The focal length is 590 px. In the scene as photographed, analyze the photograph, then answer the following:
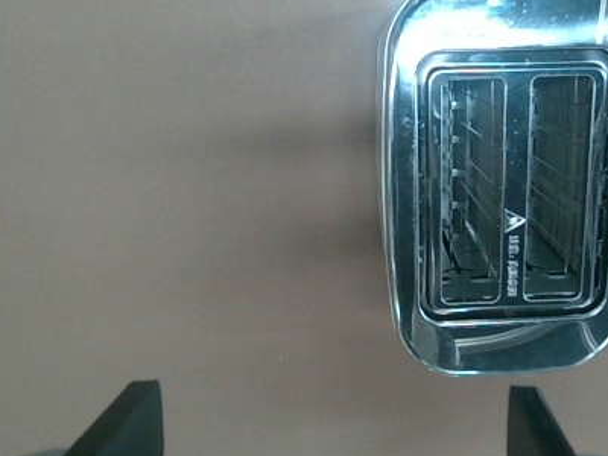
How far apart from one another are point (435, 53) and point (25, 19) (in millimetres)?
373

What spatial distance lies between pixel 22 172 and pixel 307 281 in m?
0.274

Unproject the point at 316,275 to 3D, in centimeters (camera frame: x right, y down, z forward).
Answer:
(1.4, 4.4, 56.1)

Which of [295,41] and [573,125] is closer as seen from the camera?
[573,125]

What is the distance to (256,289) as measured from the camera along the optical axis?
0.570m

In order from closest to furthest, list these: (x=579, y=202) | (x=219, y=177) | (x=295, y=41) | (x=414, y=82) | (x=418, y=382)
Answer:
1. (x=414, y=82)
2. (x=579, y=202)
3. (x=295, y=41)
4. (x=219, y=177)
5. (x=418, y=382)

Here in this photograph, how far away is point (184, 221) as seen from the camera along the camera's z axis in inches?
21.89

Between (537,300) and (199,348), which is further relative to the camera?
(199,348)

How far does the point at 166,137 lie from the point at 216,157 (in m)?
0.047

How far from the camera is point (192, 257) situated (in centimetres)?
56.6

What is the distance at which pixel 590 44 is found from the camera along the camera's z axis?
0.309 m

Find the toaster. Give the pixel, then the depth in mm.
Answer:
(513, 213), 344 mm

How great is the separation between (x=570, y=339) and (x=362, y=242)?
0.224m

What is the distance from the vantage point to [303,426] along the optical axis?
24.05 inches

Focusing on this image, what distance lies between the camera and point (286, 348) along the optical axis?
1.925 ft

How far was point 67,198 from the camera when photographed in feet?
1.834

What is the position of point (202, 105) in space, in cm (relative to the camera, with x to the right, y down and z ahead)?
(-8.7, -10.8, 52.3)

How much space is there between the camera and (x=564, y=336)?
14.39 inches
